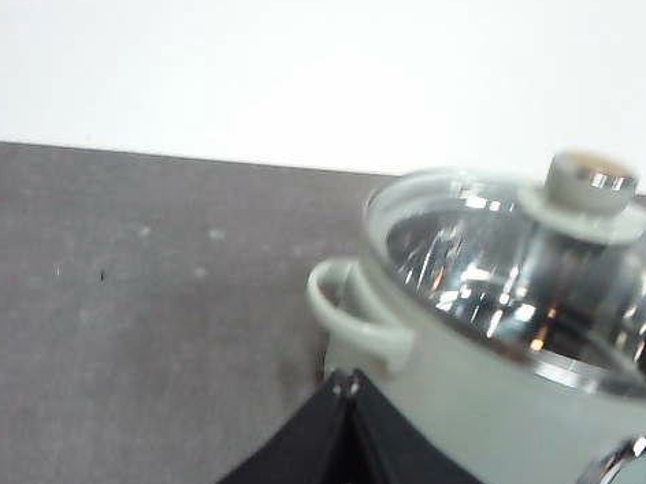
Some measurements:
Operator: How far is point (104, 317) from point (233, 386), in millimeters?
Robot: Around 117 mm.
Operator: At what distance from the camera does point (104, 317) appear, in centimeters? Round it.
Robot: Looks like 46 cm.
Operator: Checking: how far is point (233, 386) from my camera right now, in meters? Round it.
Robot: 0.42 m or so.
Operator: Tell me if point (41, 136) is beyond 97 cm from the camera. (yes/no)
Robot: No.
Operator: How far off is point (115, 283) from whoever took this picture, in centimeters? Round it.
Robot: About 51 cm.
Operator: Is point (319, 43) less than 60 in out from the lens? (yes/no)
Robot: Yes.
